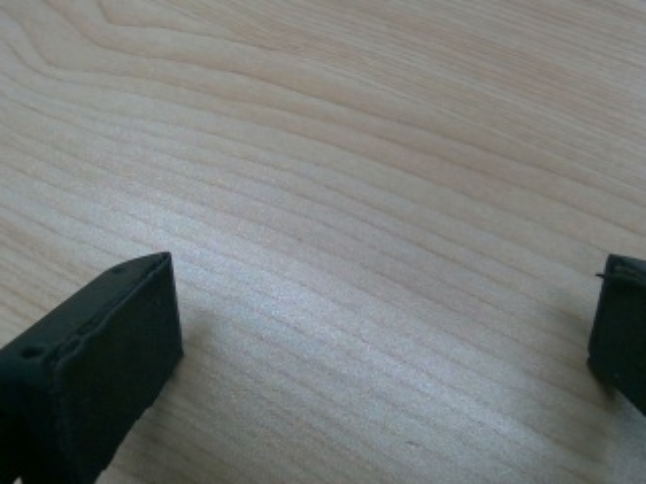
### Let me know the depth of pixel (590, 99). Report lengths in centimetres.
Approx. 12.7 cm

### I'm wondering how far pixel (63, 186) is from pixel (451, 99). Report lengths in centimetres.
Approx. 11.3 cm

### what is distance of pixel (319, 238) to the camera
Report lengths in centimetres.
Approx. 11.2 cm

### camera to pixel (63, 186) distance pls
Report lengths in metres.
Approx. 0.124 m

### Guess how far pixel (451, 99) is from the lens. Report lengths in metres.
Approx. 0.129 m

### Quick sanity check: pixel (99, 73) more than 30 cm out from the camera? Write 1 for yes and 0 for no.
0

